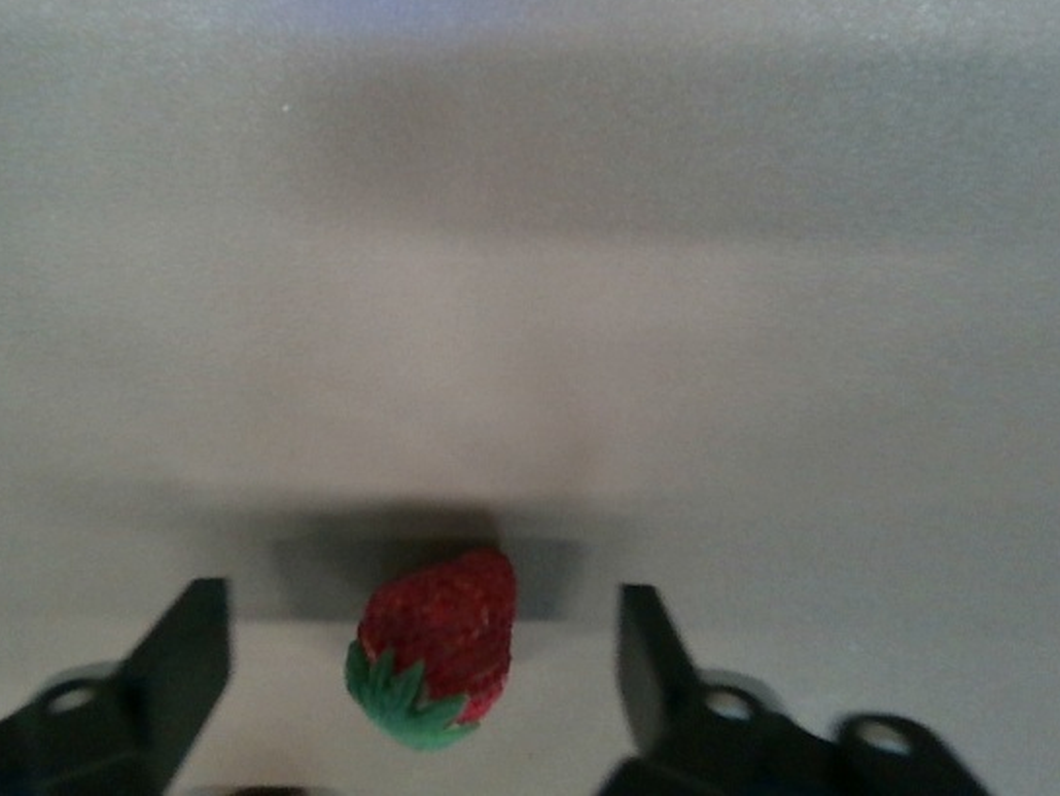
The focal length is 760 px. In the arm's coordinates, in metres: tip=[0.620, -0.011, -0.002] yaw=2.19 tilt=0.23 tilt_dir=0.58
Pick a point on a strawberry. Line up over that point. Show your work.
Strawberry: pixel (428, 654)
Spot straight below the gripper: (429, 606)
Offset right in the picture: about 0.001 m
Offset up in the picture: about 0.008 m (measured parallel to the ground, though from here the point appears below the landing spot)
Picture right, in the arm's axes = (cos(yaw), sin(yaw)) = (cos(2.19), sin(2.19)) = (-0.580, 0.814)
Picture up, in the arm's axes = (-sin(yaw), cos(yaw)) = (-0.814, -0.580)
Move = offset right * picture right + offset up * picture up = 0.001 * (-0.580, 0.814) + 0.008 * (-0.814, -0.580) = (-0.007, -0.004) m
Goal = tip + move = (0.620, -0.011) + (-0.007, -0.004) = (0.613, -0.015) m
Distance to move = sqrt((-0.007)^2 + (-0.004)^2) = 0.008 m
Lined up before the move (within 0.02 m)? 0.008 < 0.02, so yes
